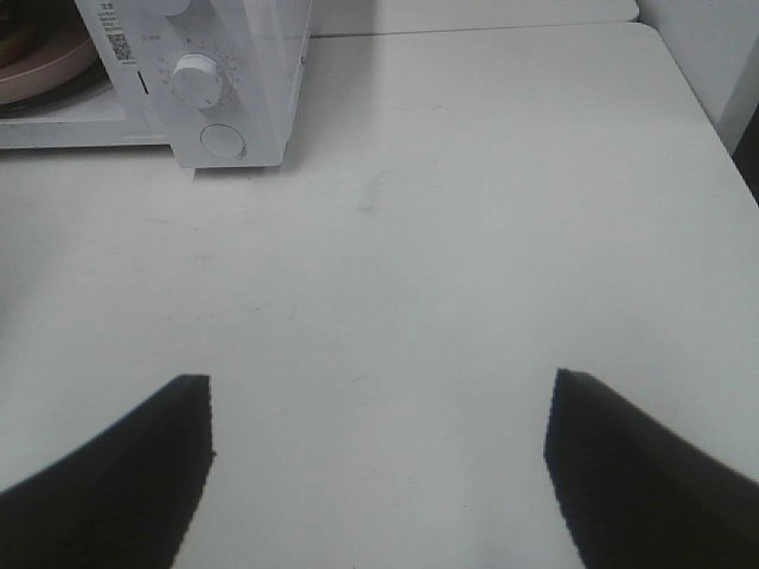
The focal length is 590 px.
sideways alignment to the microwave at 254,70 (millimetres; use signs: + is right): -87
lateral gap from the jaws to the button (millimetres; positive means right): -125
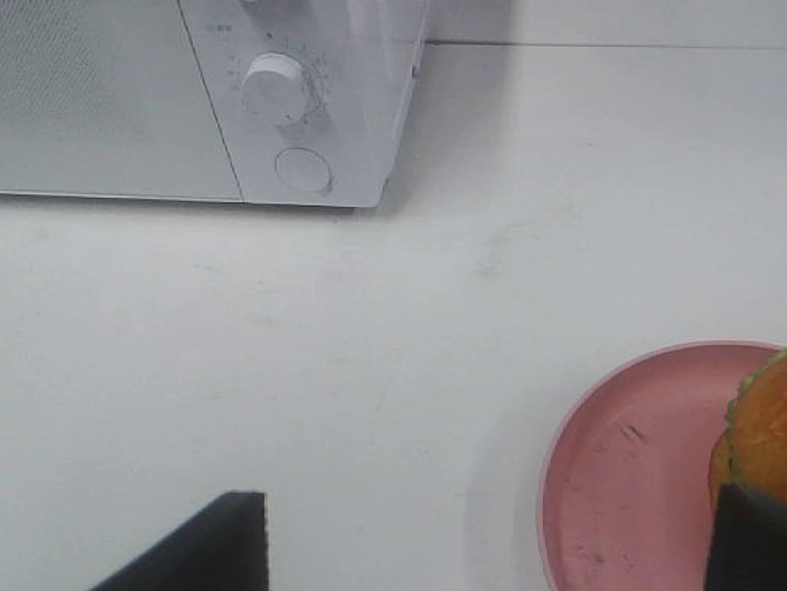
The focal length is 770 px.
sideways alignment to the round pink plate at 627,512 (millimetres; use signs: + is right): 73
lateral gap from the jaws to the microwave at 192,94 (millimetres; positive means right): -168
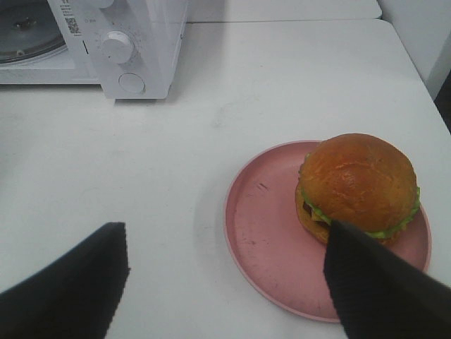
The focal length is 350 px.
sideways alignment to the pink plate at 268,234 (millimetres; count right as positive): 51
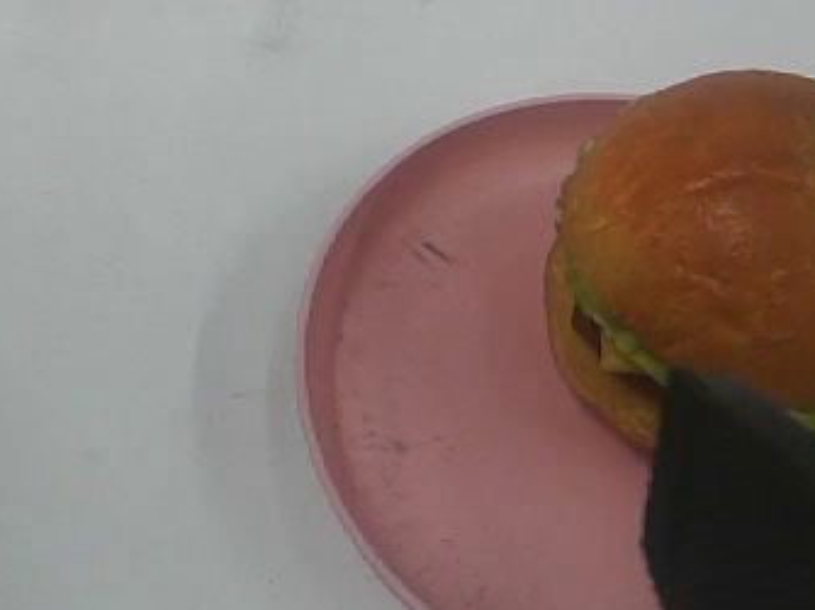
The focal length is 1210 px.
sideways alignment to the burger at 760,251 (millimetres; positive means right): 117
